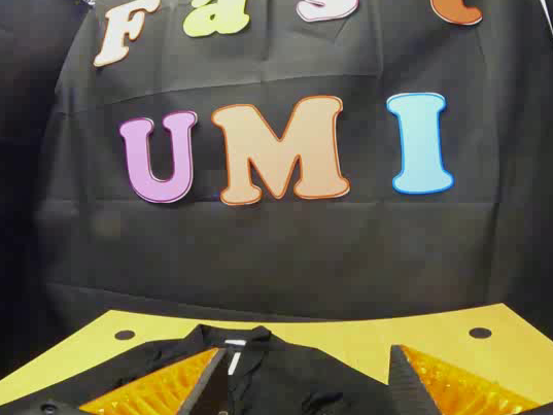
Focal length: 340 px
Q: What's the depth to the point at (475, 225)?
A) 115.7 cm B) 171.9 cm C) 77.8 cm D) 255.5 cm
A: C) 77.8 cm
Q: Looking at this photo, what's the depth of the yellow counter near (537, 359)?
A) 44.5 cm B) 20.9 cm
A: A) 44.5 cm
Q: Which of the point at (40, 79) and the point at (123, 330) is at the front, depth-wise?
A) the point at (40, 79) B) the point at (123, 330)
A: B) the point at (123, 330)
